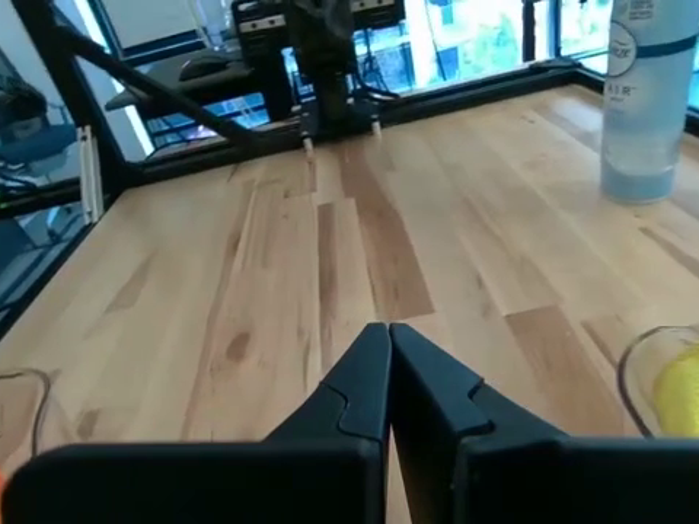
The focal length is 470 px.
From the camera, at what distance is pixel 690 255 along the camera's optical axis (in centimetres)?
34.4

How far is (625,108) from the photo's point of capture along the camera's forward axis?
375mm

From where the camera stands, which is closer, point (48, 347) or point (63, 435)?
point (63, 435)

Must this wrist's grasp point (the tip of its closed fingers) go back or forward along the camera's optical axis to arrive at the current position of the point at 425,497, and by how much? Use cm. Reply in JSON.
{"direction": "back", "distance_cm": 3.4}

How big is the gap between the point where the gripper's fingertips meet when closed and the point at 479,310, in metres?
0.250

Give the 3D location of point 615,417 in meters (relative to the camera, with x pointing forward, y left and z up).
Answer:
(0.252, -0.142, -0.083)

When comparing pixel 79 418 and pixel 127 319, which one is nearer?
pixel 79 418

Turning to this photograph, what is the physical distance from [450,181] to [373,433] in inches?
19.55

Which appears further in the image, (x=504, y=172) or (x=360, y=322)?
(x=504, y=172)

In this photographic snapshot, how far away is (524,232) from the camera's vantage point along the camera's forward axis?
41.6 cm

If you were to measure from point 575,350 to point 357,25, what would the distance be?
44.0 cm

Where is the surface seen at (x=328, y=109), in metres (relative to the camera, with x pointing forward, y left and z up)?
(0.724, 0.032, 0.232)

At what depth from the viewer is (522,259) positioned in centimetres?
38.5

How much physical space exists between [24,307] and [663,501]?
23.38 inches

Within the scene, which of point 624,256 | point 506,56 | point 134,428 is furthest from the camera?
point 506,56

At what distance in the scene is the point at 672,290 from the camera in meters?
0.319

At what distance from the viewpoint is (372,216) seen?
50.2 centimetres

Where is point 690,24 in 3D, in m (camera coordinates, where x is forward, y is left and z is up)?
(0.334, -0.242, 0.169)

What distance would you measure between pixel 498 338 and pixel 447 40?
3645 millimetres

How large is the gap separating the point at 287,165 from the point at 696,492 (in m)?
0.685

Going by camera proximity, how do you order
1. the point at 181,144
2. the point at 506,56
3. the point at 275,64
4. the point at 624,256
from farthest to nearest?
1. the point at 506,56
2. the point at 275,64
3. the point at 181,144
4. the point at 624,256

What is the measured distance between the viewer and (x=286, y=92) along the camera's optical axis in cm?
115.9

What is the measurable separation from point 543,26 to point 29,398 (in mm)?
3340

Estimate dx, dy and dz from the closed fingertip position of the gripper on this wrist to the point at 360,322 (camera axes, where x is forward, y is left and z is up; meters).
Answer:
(0.254, 0.002, -0.027)

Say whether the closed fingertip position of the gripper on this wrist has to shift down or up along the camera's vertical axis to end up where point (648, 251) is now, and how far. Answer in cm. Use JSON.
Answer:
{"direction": "up", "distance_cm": 2.7}

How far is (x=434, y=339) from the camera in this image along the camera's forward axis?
330 mm

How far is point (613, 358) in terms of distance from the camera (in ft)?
0.930
